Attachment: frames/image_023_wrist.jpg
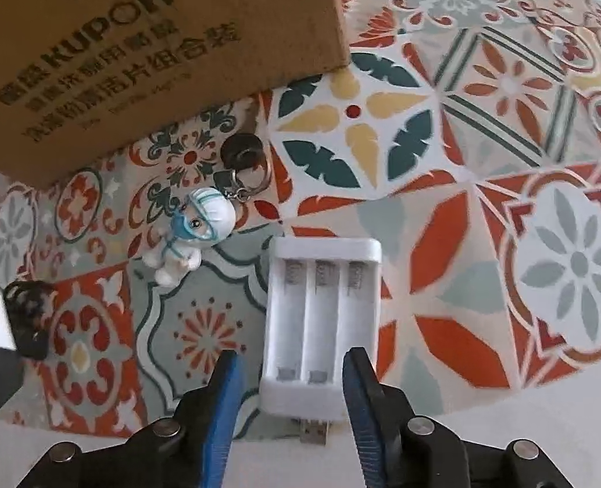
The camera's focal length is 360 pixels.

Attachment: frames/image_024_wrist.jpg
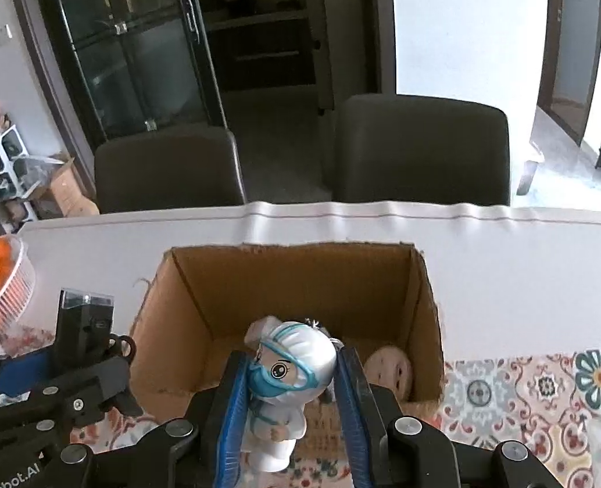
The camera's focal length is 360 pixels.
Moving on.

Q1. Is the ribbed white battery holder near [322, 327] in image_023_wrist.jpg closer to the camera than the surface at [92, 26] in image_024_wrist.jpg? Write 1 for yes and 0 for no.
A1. 1

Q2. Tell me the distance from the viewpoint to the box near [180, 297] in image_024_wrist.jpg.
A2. about 346 millimetres

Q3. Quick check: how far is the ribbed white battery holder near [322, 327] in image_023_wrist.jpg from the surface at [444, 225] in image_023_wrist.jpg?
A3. about 70 millimetres

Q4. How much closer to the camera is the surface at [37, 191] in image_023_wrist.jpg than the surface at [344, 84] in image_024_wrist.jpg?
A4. 1221 millimetres

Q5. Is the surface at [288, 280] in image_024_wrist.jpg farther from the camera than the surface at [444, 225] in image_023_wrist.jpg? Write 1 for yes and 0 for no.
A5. 1

